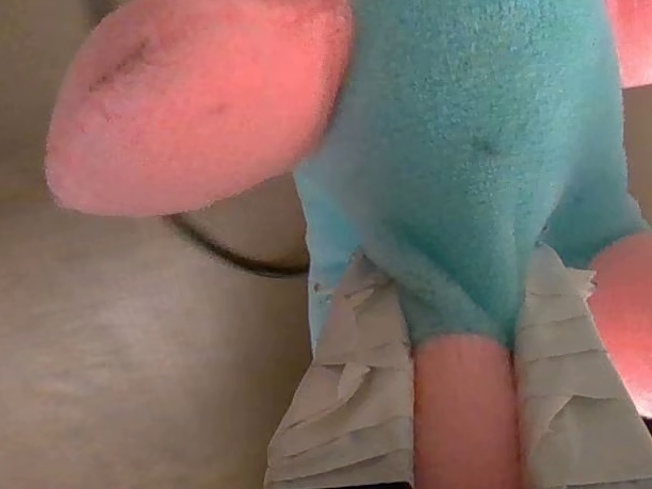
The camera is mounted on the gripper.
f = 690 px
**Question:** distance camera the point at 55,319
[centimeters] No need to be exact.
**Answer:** 52 cm

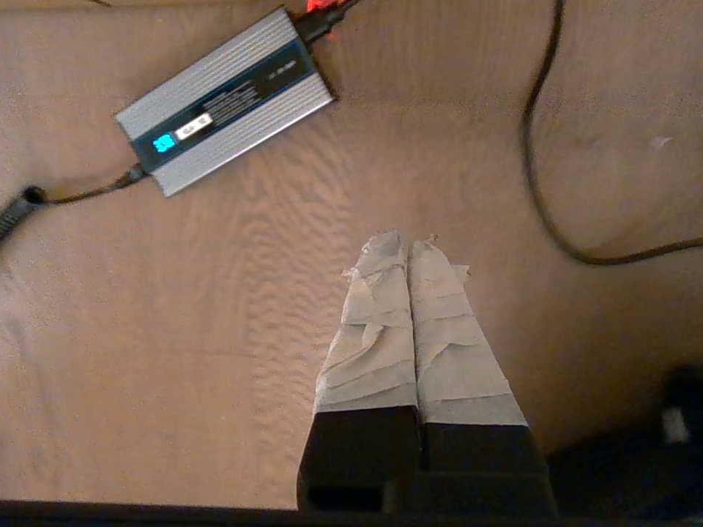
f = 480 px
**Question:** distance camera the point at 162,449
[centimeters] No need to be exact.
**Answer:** 73 cm

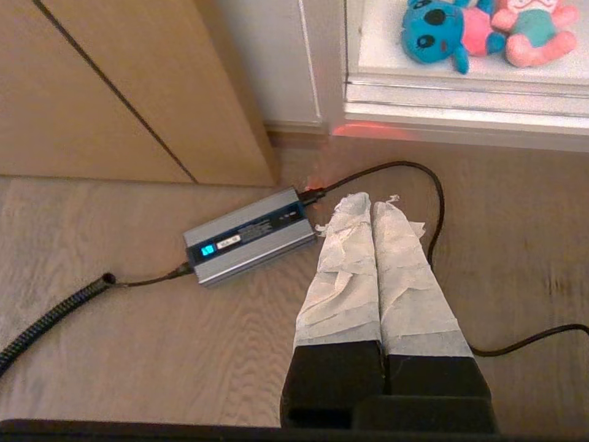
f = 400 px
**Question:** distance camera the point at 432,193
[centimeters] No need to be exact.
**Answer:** 76 cm

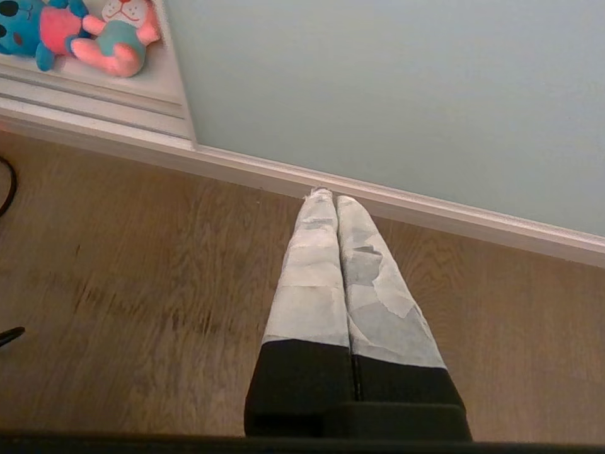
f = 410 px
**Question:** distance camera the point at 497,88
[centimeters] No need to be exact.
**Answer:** 49 cm

